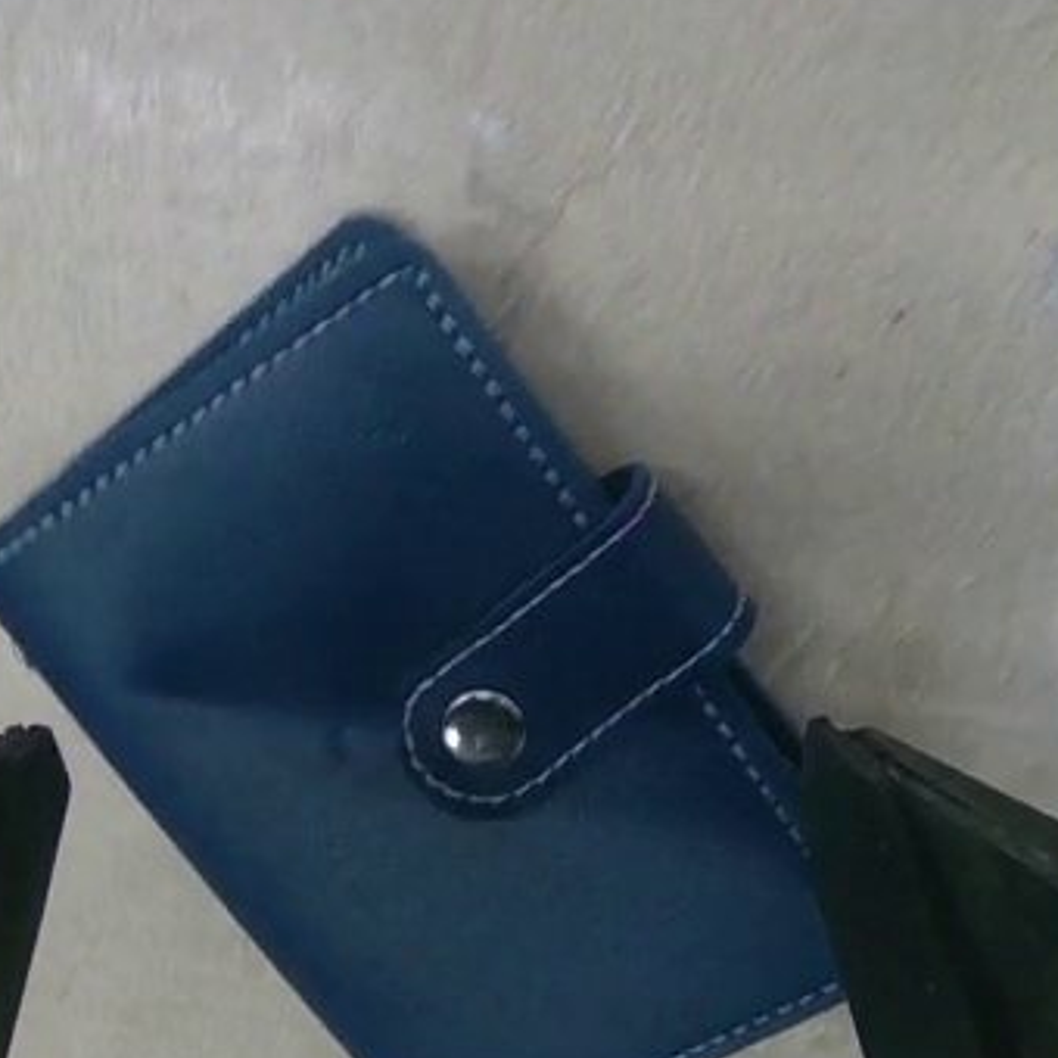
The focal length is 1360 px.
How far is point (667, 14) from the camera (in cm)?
15.0
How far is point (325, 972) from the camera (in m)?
0.174
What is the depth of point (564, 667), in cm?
15.6
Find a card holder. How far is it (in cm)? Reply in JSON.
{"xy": [374, 627], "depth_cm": 16.1}
